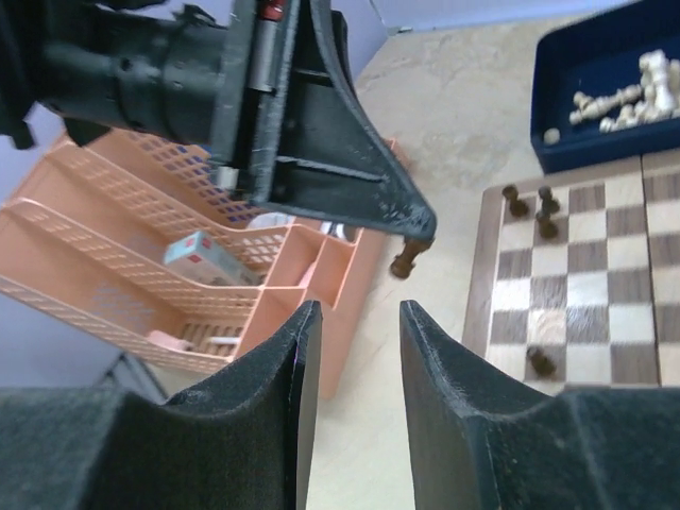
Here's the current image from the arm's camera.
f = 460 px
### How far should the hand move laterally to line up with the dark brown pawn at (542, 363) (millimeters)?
right 133

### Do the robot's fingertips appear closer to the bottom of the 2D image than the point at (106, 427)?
no

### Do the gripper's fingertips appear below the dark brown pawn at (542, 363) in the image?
no

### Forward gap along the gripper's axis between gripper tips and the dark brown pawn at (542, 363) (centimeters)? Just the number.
7.3

